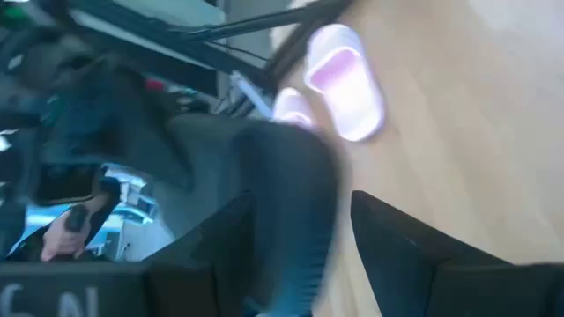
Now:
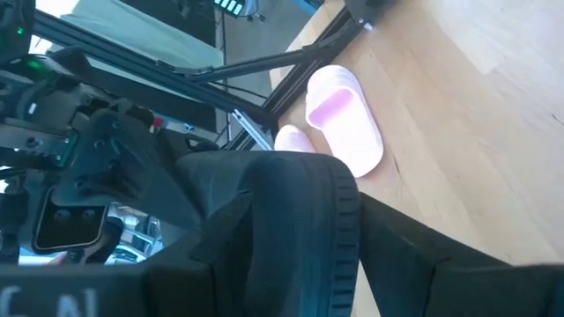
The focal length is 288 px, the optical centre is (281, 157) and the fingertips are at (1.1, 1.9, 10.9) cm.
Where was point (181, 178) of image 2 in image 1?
[171, 139]
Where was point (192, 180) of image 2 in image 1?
[181, 142]
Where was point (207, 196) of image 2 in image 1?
[195, 157]
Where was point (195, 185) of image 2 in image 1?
[184, 146]
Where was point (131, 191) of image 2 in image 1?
[122, 151]
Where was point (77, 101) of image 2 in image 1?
[60, 57]
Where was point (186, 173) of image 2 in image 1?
[175, 134]
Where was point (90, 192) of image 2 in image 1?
[81, 150]
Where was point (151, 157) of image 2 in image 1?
[140, 117]
